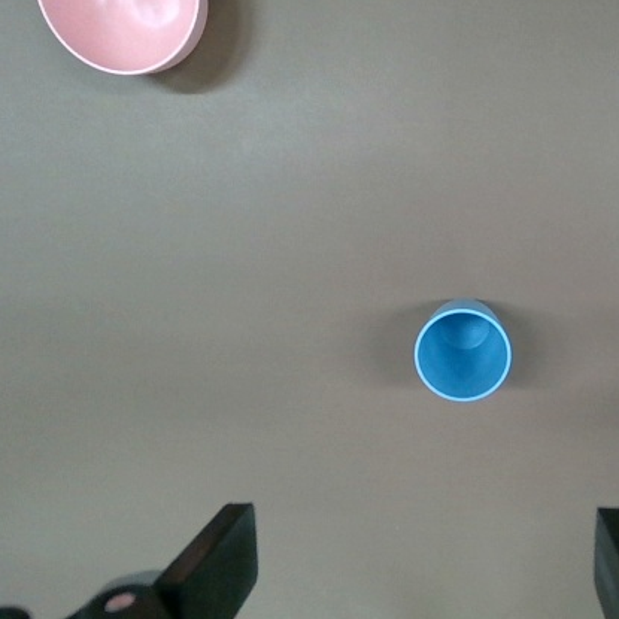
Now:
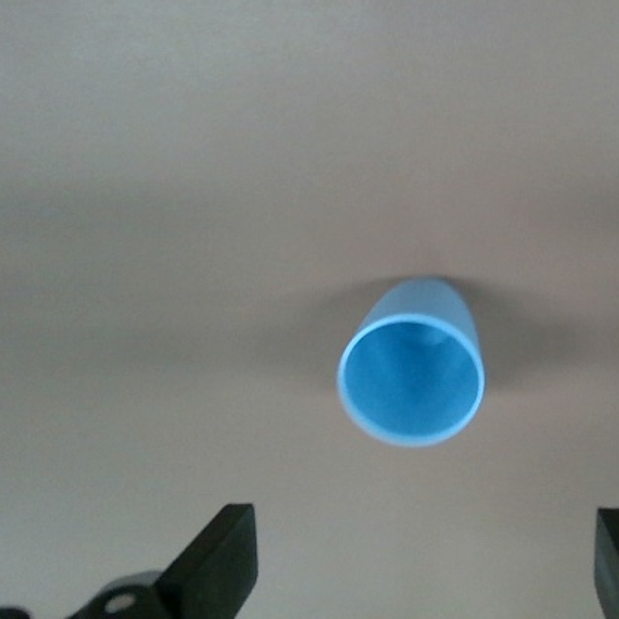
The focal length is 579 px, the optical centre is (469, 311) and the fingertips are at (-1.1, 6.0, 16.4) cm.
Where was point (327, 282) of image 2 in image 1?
[397, 302]
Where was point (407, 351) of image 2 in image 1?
[453, 354]
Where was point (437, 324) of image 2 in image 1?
[483, 316]
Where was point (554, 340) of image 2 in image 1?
[557, 349]
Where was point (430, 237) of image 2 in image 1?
[471, 271]
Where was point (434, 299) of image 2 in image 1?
[477, 306]
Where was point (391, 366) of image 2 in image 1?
[442, 359]
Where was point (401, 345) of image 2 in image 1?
[449, 349]
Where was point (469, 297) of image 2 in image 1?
[497, 315]
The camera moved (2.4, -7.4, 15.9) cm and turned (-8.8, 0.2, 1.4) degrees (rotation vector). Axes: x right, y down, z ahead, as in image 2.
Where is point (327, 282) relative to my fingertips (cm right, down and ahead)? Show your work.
In image 1: (397, 302)
Lens distortion: small
With the camera's turn undone = (397, 302) rotated by (8.8, -0.2, -1.4) degrees = (393, 214)
Disparity in y = 214 - 282 = -68 px
Pixels from centre = 214 - 311 = -97 px
Depth = (focal length * move down - pixels from centre * move ahead) / disparity = (579 * (-7.4) - (-97) * 15.9) / (-68) = (-4284.6 - (-1542.3)) / (-68) = -2742.3 / (-68) = 40.3 cm
Right of the camera = (x - centre x) * depth / focal length = (327 - 469) * 40.3 / 579 = -9.9 cm
Down from the camera = (y - centre y) * depth / focal length = (282 - 311) * 40.3 / 579 = -2.0 cm
Offset = (right, down, depth) - fingertips = (-9.9, -2.0, 40.3) - (-1.1, 6.0, 16.4) = (-8.8, -8.0, 23.9) cm
Would the fingertips close on that exact spot? no
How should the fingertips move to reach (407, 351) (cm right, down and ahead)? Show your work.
In image 1: (453, 354)
Lens distortion: small
With the camera's turn undone = (453, 354) rotated by (8.8, -0.2, -1.4) degrees = (451, 265)
Disparity in y = 265 - 351 = -86 px
Pixels from centre = 265 - 311 = -46 px
Depth = (focal length * move down - pixels from centre * move ahead) / disparity = (579 * (-7.4) - (-46) * 15.9) / (-86) = (-4284.6 - (-731.4)) / (-86) = -3553.2 / (-86) = 41.3 cm
Right of the camera = (x - centre x) * depth / focal length = (407 - 469) * 41.3 / 579 = -4.4 cm
Down from the camera = (y - centre y) * depth / focal length = (351 - 311) * 41.3 / 579 = 2.9 cm
Offset = (right, down, depth) - fingertips = (-4.4, 2.9, 41.3) - (-1.1, 6.0, 16.4) = (-3.3, -3.1, 24.9) cm
Would the fingertips close on that exact spot? no
